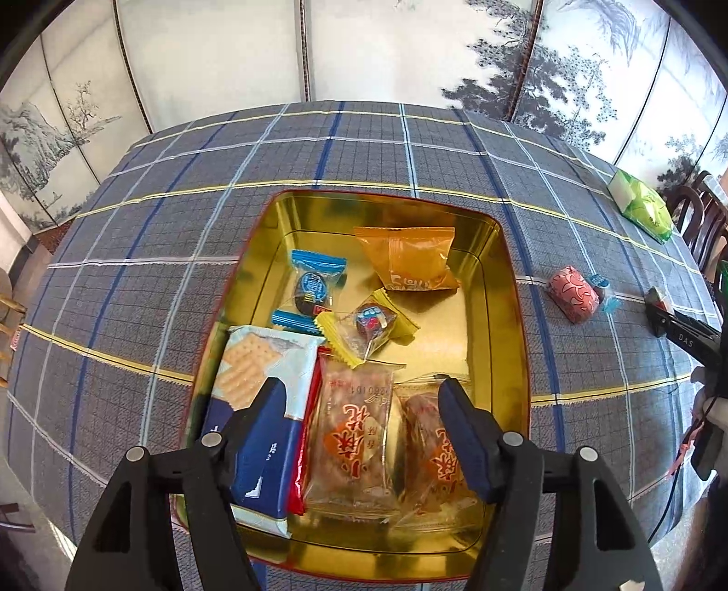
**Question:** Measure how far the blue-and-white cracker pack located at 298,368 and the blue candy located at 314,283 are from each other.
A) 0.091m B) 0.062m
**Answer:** B

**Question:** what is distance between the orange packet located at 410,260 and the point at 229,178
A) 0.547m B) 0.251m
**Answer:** B

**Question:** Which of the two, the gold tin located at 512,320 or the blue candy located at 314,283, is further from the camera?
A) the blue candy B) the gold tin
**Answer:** A

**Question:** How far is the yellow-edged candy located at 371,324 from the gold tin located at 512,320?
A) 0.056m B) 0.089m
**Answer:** B

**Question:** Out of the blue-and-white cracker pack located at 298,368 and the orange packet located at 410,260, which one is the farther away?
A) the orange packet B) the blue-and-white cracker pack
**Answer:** A

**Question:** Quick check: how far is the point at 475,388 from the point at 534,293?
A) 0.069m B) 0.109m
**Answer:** B

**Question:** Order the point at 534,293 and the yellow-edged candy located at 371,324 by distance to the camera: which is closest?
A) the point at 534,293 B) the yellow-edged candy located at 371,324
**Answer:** B

